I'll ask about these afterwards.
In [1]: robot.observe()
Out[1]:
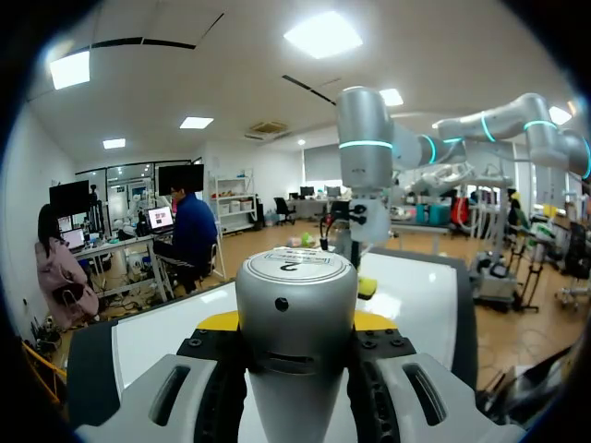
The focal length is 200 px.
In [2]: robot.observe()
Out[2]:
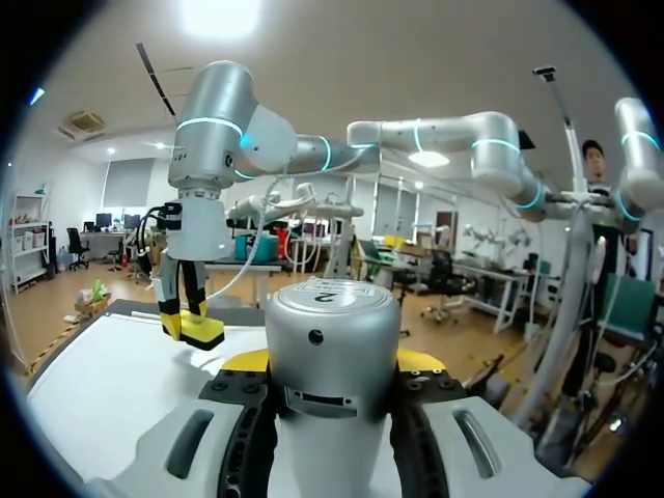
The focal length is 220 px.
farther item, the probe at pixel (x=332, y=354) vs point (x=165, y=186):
point (x=165, y=186)
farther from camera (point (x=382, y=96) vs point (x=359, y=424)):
point (x=382, y=96)
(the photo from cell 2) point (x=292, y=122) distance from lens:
2.9 m
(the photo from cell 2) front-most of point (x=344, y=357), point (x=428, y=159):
point (x=344, y=357)
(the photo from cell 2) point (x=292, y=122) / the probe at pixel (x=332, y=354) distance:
3.6 m
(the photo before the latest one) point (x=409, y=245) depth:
3.2 m
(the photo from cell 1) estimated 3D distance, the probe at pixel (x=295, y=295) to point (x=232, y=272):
2.7 m
